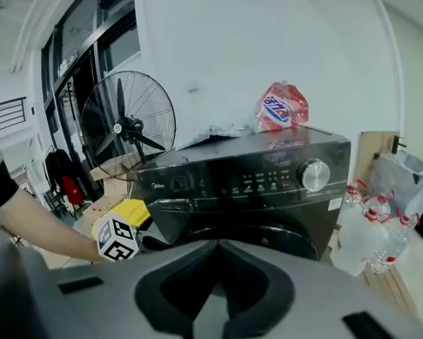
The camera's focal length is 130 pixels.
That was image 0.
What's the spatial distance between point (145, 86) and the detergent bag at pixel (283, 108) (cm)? Point (145, 86) and the detergent bag at pixel (283, 108) are 85.9 centimetres apart.
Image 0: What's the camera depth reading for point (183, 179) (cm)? Seen from the camera, point (183, 179) lies at a depth of 32.1 centimetres.
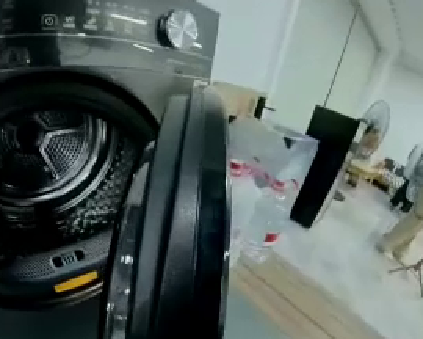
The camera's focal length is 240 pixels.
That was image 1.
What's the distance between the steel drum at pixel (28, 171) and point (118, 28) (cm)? The vector from the steel drum at pixel (28, 171) to point (118, 28) has a length of 27.3 centimetres.
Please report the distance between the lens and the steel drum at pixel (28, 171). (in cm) Relative to the camera, the steel drum at pixel (28, 171) sits at a depth of 36.0 centimetres.
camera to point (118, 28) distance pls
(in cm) The camera is separated from point (118, 28) by 32.8 centimetres.
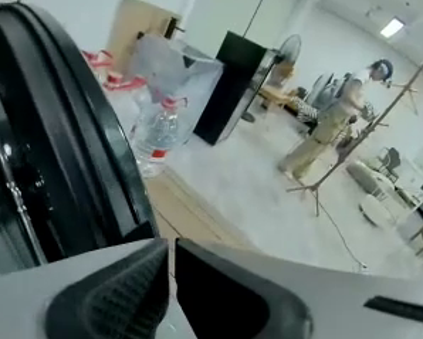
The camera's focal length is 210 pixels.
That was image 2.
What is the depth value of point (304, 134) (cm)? The depth at point (304, 134) is 429.9 centimetres.
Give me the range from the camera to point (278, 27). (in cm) From where the picture was taken, point (278, 27) is about 391.2 centimetres away.
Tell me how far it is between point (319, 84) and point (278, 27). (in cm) The straight-line distance between point (319, 84) and point (278, 27) is 278.2 centimetres.
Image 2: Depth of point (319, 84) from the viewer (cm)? Seen from the camera, point (319, 84) lies at a depth of 208.1 centimetres.
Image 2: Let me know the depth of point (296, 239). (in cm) Point (296, 239) sits 173.9 centimetres from the camera.
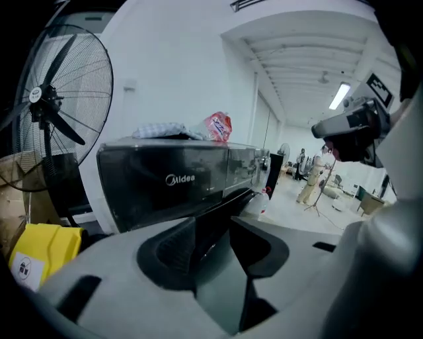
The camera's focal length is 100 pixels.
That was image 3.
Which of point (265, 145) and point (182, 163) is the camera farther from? For point (265, 145) versus point (182, 163), the deeper object is point (265, 145).
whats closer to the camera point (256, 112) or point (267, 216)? In the comparison between point (256, 112) and point (267, 216), the closer to the camera is point (267, 216).
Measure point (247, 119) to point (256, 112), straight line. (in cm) The actual distance between point (247, 119) and point (256, 112) is close to 84.1 centimetres.
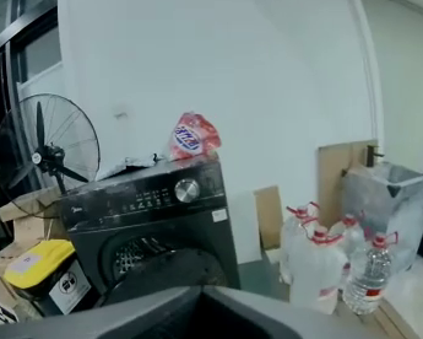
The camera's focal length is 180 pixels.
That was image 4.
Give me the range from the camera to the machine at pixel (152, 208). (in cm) The machine at pixel (152, 208) is at a depth of 51.6 centimetres.
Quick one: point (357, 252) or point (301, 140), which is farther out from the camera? Between point (301, 140) and point (357, 252), the greater distance from the camera belongs to point (301, 140).
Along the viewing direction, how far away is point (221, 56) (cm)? Seen from the camera, point (221, 56) lies at a depth of 117.3 centimetres.
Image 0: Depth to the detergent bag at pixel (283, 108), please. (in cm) From the look of it, the detergent bag at pixel (283, 108) is 43.2 centimetres from the camera.
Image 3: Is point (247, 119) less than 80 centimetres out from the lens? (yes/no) No.
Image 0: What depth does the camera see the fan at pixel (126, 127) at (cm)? The fan at pixel (126, 127) sits 81.1 centimetres from the camera.
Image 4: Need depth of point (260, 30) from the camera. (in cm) From where the picture was taken, point (260, 30) is about 114.8 centimetres away.
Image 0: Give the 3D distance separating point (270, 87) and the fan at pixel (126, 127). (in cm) The fan at pixel (126, 127) lies at a distance from point (270, 87) of about 89.5 centimetres.
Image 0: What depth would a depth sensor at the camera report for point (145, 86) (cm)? Measured from the camera, point (145, 86) is 77.0 centimetres away.
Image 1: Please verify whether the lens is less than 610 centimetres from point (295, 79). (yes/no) Yes.
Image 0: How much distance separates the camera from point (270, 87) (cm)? Point (270, 87) has a depth from the camera of 45.7 centimetres.
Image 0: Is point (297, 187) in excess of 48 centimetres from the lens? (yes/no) No.
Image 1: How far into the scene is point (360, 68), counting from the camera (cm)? Relative to the camera, point (360, 68) sits at a depth of 389.6 centimetres.
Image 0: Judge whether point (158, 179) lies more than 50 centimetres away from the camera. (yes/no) No.
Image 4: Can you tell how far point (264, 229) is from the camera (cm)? Looking through the camera, point (264, 229) is about 133.3 centimetres away.
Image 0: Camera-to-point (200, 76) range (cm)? The distance from the camera to point (200, 76) comes out to 88.2 centimetres.
